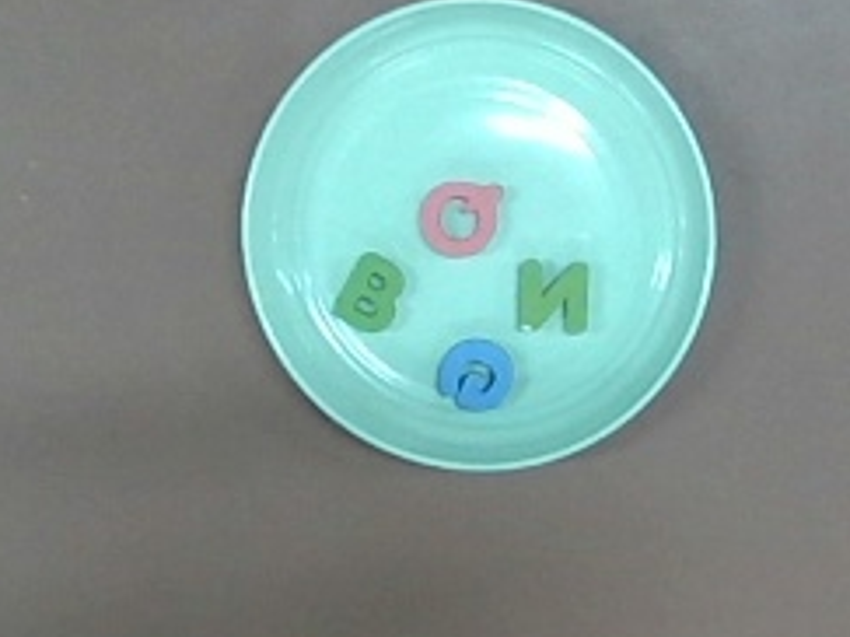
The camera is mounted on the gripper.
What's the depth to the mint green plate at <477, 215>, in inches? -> Maybe 23.0 in.
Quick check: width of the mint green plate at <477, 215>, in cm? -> About 19.6 cm.
